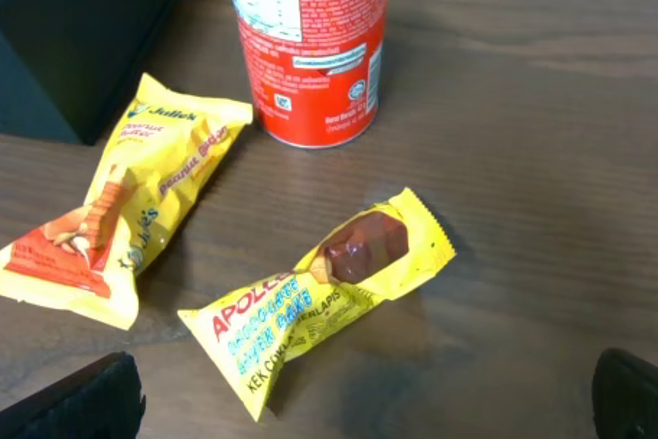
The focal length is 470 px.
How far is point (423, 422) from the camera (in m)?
0.179
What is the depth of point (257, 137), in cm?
24.4
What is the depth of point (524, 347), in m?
0.196
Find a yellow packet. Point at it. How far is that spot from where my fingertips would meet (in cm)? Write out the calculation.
Where the fingertips would meet: pixel (358, 388), depth ≈ 9.5 cm
Yellow packet: pixel (67, 269), depth ≈ 17.5 cm
Forward = object depth − fingertip depth = 17.5 − 9.5 = 8.0 cm
Right of the fingertips ≈ -11.0 cm
Down from the fingertips ≈ -1.5 cm
Distance = √(forward² + right² + down²) = √(8.0² + (-11.0)² + (-1.5)²) = 13.7 cm
